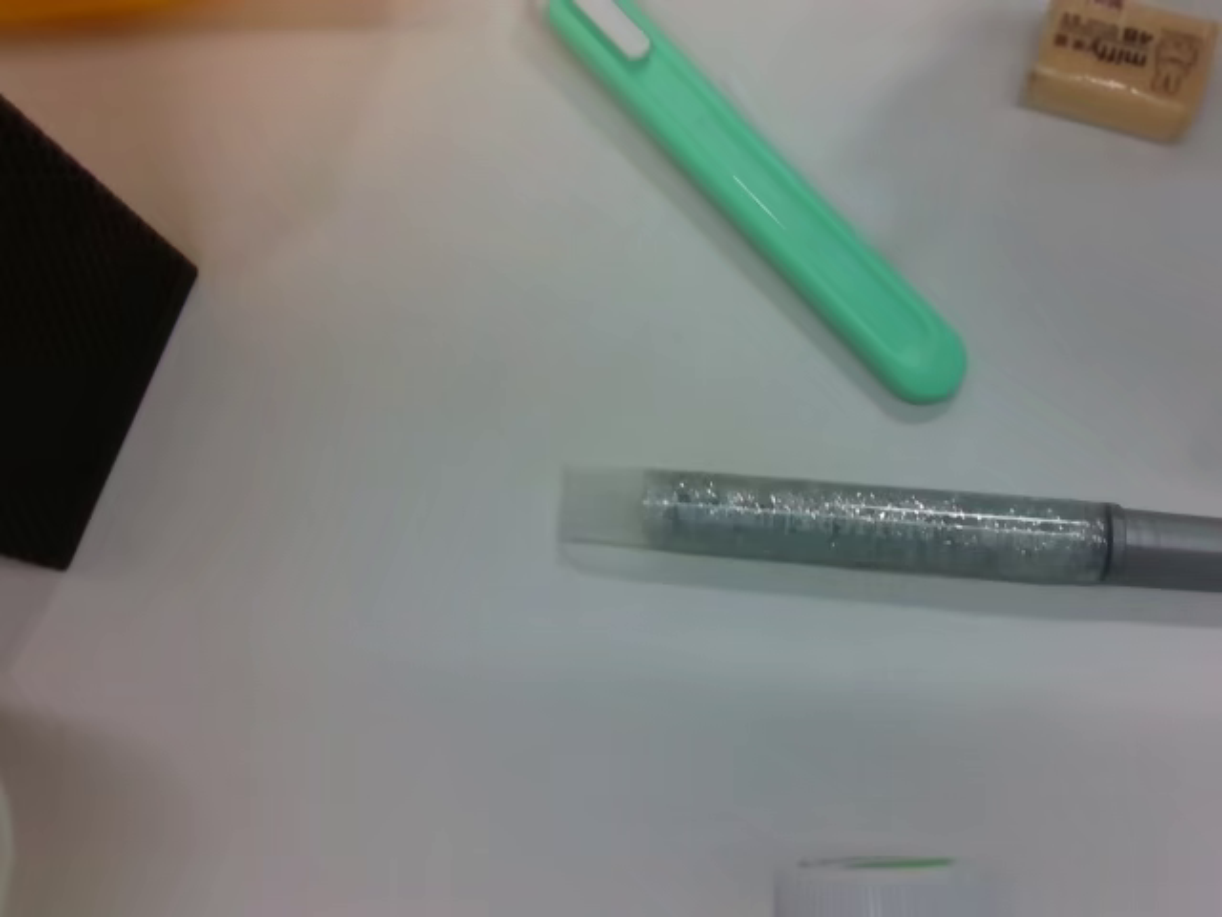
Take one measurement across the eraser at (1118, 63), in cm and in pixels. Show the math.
Real span ≈ 3.2 cm
Edge pixels: (1039, 42), (1206, 88)
Span in the image = sqrt((1206 - 1039)^2 + (88 - 42)^2) = 173 px
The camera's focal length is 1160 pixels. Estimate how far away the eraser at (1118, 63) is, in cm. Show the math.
Depth = focal length * real span / span in the image = 1160 * 3.2 / 173 = 21.5 cm
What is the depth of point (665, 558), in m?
0.228
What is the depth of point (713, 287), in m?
0.241
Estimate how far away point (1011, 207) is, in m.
0.237
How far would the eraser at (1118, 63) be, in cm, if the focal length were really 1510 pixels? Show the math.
Depth = focal length * real span / span in the image = 1510 * 3.2 / 173 = 27.9 cm
